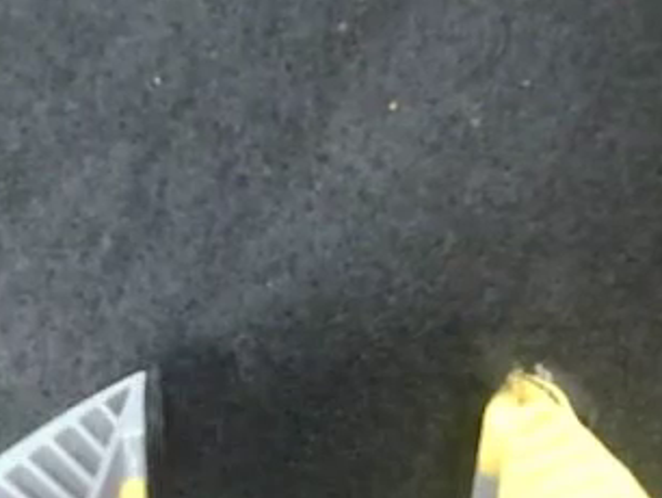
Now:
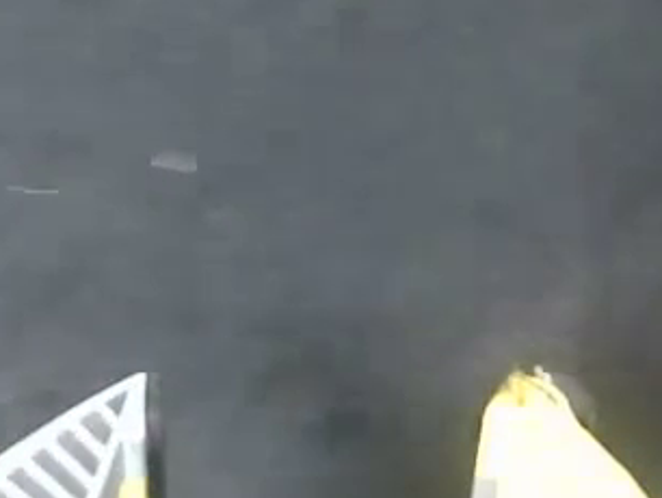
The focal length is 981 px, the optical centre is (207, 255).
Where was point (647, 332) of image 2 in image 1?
[387, 253]
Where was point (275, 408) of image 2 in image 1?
out of view
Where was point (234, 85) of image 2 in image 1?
out of view
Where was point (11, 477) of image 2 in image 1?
on the gripper
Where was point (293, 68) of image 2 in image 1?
out of view
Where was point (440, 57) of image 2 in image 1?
out of view
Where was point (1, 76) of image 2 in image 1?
out of view
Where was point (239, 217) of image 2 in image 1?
out of view
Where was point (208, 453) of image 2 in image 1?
out of view
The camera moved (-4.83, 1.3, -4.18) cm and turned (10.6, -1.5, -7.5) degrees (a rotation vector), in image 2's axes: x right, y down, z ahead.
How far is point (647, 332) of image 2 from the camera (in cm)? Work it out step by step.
Same point in image 1: (387, 253)
Lens distortion: small
Without the rotation = (387, 253) rotated by (-10.6, 1.5, 7.5) degrees = (404, 463)
Disparity in x = 404 − 647 = -243 px
Pixels from centre = 404 − 207 = 197 px
Depth = (focal length × move right − pixels from centre × move ahead) / disparity = (981 × (-4.83) − 197 × (-4.18)) / (-243) = (-4738.23 − (-823.46)) / (-243) = -3914.77 / (-243) = 16.1 cm
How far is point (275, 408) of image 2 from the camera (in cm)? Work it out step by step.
Same point in image 1: out of view, so can't triangulate
Depth ≈ 16.7 cm
